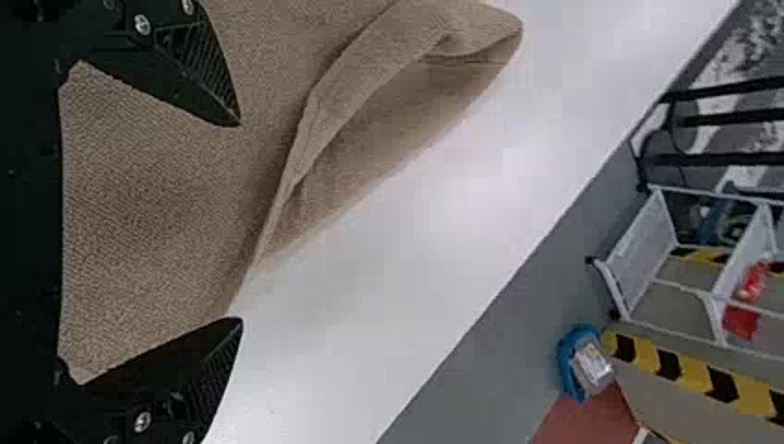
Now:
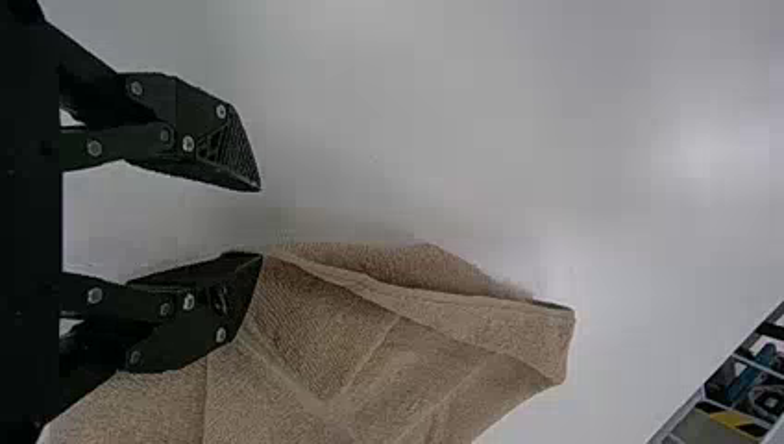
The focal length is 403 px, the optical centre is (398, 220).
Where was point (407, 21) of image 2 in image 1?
out of view
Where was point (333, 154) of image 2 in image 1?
out of view
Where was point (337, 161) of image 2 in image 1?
out of view
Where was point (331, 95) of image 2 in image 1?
out of view
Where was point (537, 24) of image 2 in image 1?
out of view
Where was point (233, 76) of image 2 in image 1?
out of view
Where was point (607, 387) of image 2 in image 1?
[530, 104]
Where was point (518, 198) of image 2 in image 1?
out of view
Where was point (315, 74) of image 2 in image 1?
out of view
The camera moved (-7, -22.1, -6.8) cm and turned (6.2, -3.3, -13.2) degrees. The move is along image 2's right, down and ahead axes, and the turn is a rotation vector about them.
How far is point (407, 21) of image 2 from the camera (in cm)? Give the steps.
In image 1: out of view, so can't triangulate
Depth by eye ≈ 28.9 cm
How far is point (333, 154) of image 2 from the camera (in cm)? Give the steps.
In image 1: out of view, so can't triangulate
Depth by eye ≈ 28.4 cm
